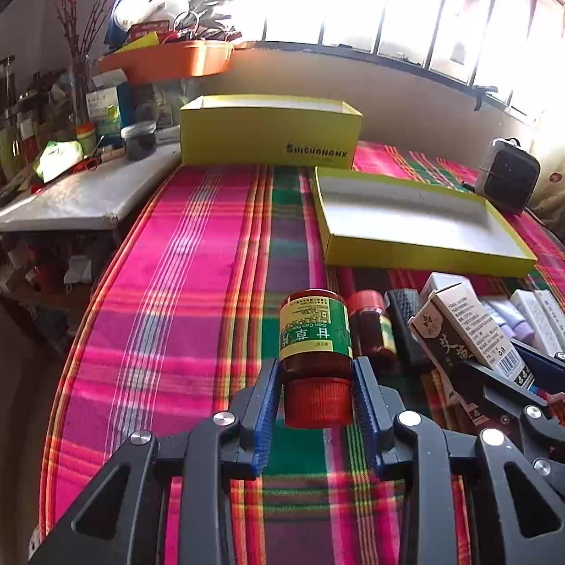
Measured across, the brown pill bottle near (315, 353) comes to 29 mm.
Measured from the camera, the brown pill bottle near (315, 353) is 105 mm away.
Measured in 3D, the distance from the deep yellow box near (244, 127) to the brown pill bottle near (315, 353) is 370 mm.
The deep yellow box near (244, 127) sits 347 mm from the camera.
